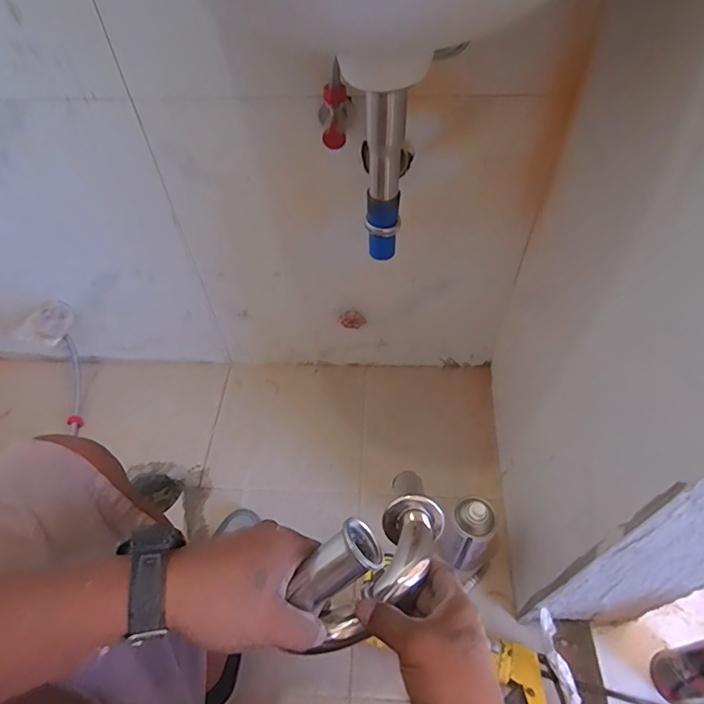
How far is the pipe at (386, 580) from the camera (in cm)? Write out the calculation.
Edges: (302, 653), (444, 523)
Physical span ≈ 16.3 cm
Apparent span = √((444 - 302)² + (653 - 523)²) = 193 px
Focal length ≈ 480 px
Depth = focal length · physical span / apparent span = 480 · 16.3 / 193 = 40.5 cm
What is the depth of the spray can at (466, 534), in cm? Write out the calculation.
Edges: (482, 499), (455, 569)
Physical span ≈ 11.4 cm
Apparent span = √((482 - 455)² + (569 - 499)²) = 75 px
Depth = focal length · physical span / apparent span = 480 · 11.4 / 75 = 73.0 cm
